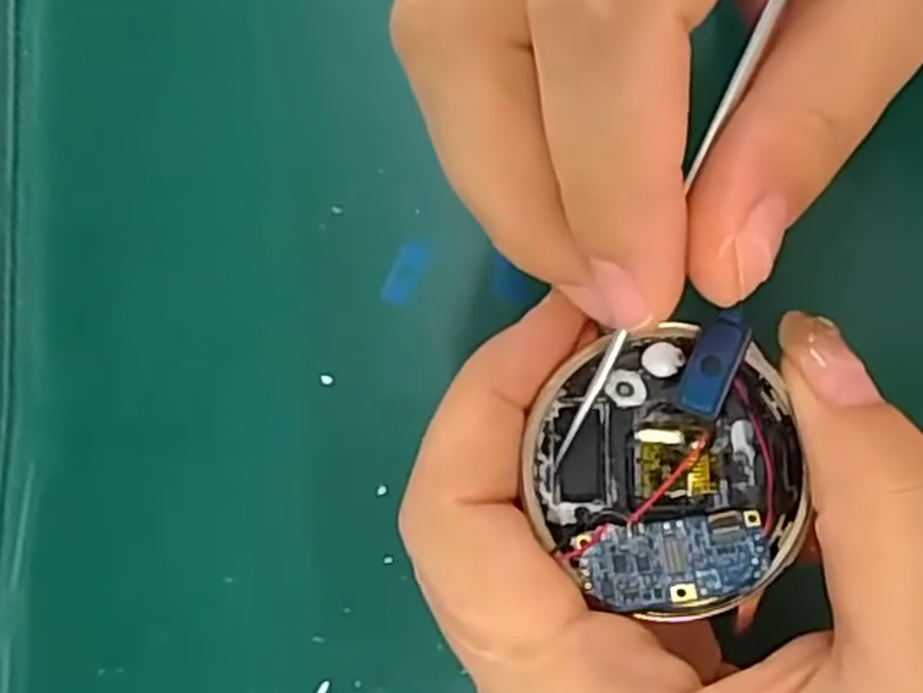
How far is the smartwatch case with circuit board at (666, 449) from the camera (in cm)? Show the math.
Endpoints: (668, 323), (670, 624)
Actual span ≈ 4.6 cm
Apparent span = sqrt((670 - 668)^2 + (624 - 323)^2) = 301 px
Focal length ≈ 890 px
Depth = focal length * actual span / apparent span = 890 * 4.6 / 301 = 13.6 cm
